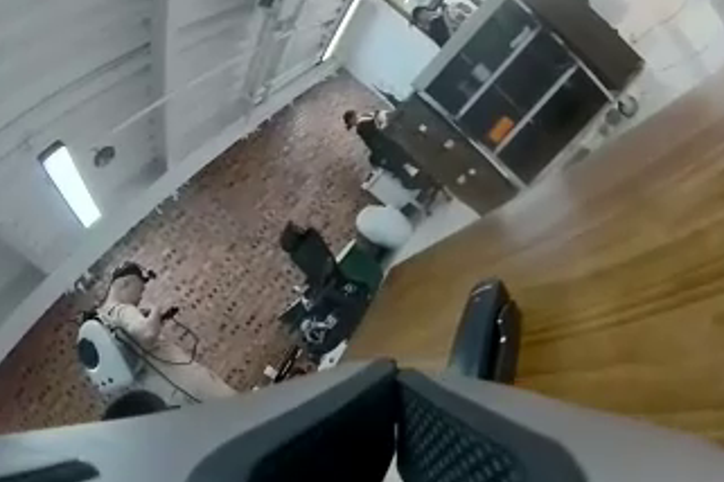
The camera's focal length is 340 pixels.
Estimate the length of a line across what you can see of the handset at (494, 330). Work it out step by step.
Real span ~ 6.4 cm
Endpoints: (458, 323), (520, 335)
Span in pixels = sqrt((520 - 458)**2 + (335 - 323)**2) = 63 px
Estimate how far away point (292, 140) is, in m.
4.141
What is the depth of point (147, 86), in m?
2.247
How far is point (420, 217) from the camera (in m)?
3.866
